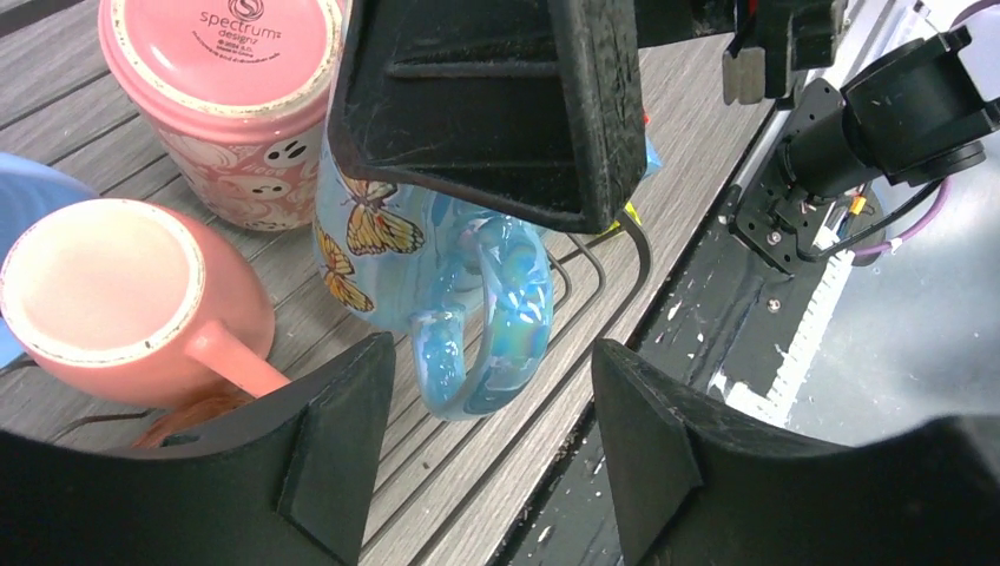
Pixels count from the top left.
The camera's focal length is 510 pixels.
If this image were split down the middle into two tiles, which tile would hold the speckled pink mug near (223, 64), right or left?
Left

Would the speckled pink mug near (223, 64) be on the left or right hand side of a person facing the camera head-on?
Right

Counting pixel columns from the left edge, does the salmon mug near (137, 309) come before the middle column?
Yes

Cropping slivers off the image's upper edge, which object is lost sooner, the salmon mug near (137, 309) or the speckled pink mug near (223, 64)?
The speckled pink mug

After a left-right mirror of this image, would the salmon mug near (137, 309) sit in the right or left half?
Right

